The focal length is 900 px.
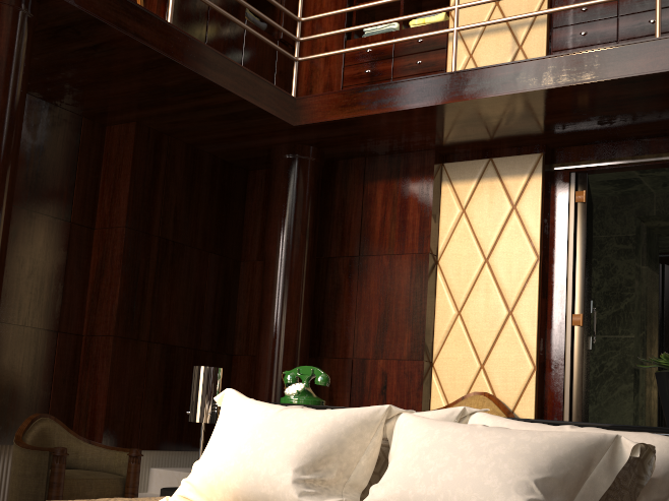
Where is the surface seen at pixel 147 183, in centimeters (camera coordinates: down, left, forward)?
(-38, 107, 513)

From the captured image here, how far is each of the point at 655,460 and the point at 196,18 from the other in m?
4.08

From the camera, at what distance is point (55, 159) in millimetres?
4861

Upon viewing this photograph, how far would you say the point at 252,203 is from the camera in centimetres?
587

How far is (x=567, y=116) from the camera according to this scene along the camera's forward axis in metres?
4.58

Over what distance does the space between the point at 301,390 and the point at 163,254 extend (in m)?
2.48

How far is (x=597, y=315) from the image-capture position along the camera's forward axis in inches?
247

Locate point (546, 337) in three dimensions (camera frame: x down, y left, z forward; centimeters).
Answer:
(47, -114, 491)

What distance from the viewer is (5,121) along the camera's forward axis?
136 inches

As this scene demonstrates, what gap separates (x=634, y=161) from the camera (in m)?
4.83

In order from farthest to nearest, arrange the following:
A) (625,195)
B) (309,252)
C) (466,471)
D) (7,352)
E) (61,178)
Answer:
(625,195)
(309,252)
(61,178)
(7,352)
(466,471)

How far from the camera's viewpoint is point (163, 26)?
162 inches

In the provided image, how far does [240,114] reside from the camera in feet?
15.9

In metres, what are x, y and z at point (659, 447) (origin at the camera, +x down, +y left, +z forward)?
(0.44, -0.72, 2.03)

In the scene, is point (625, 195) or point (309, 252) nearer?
point (309, 252)

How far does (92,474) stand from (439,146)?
2613mm

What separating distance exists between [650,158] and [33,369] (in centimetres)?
341

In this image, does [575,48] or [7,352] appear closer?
[7,352]

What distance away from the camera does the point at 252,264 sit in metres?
5.77

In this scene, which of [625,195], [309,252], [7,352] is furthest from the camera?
[625,195]

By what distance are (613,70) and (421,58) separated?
5.57ft

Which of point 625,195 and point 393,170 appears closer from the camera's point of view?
point 393,170

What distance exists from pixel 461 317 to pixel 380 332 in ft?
1.54
